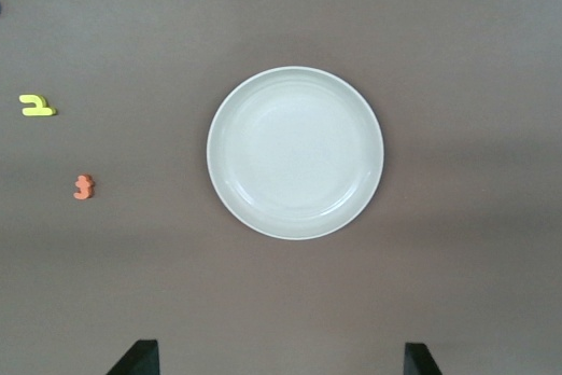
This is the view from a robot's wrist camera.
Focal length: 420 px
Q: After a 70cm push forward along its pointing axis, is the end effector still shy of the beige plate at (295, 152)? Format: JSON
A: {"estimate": false}
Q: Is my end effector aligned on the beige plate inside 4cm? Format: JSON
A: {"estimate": false}
